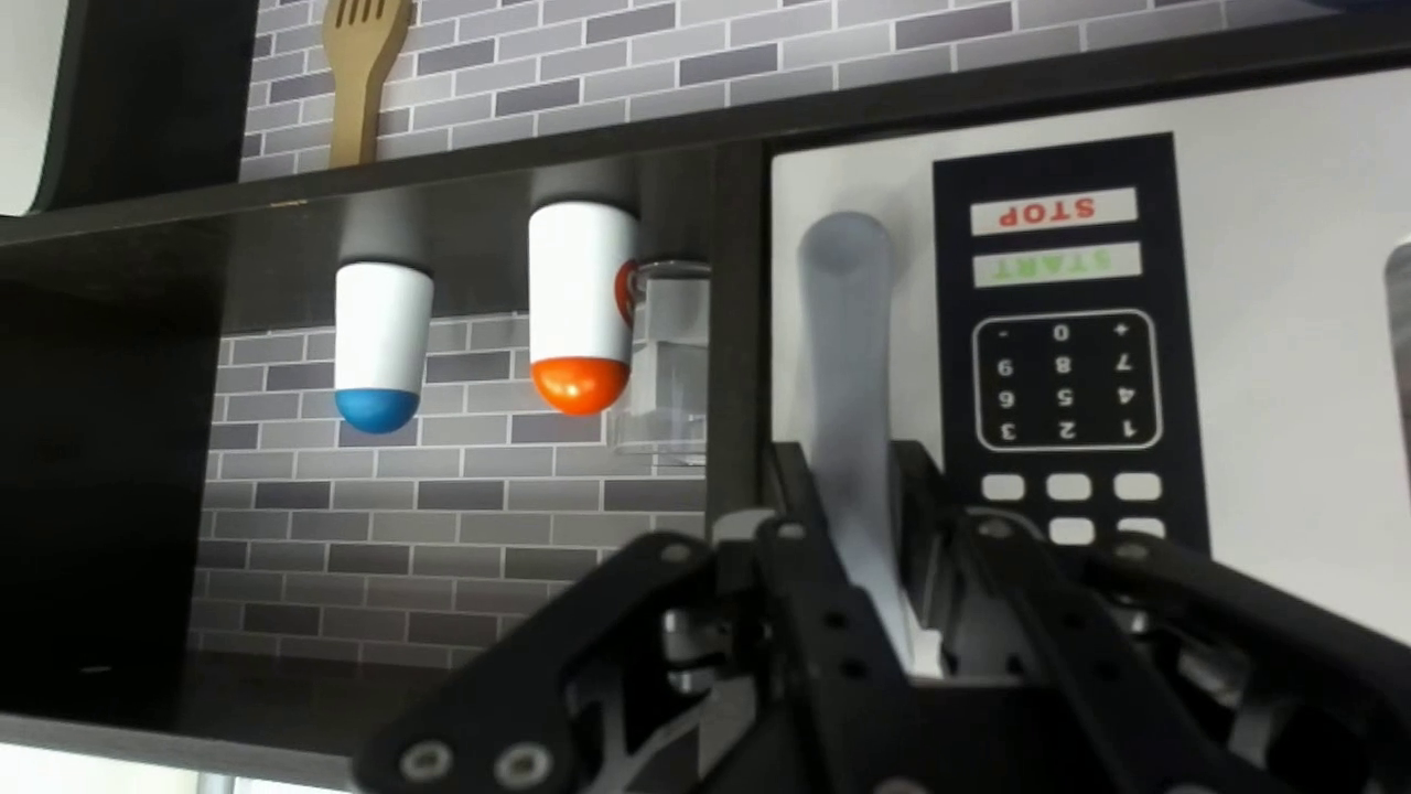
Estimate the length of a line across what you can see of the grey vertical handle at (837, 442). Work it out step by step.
Physical span ~ 1.7 cm
Opposite edges: (804, 444), (890, 440)
Apparent span = sqrt((890 - 804)**2 + (444 - 440)**2) = 86 px
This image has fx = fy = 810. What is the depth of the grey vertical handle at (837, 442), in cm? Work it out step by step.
Depth = focal length * physical span / apparent span = 810 * 1.7 / 86 = 16.0 cm
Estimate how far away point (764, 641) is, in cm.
12.0
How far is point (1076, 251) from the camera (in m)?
0.179
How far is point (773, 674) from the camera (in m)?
0.108
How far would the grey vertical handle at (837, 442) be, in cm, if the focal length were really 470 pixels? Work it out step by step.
Depth = focal length * physical span / apparent span = 470 * 1.7 / 86 = 9.3 cm
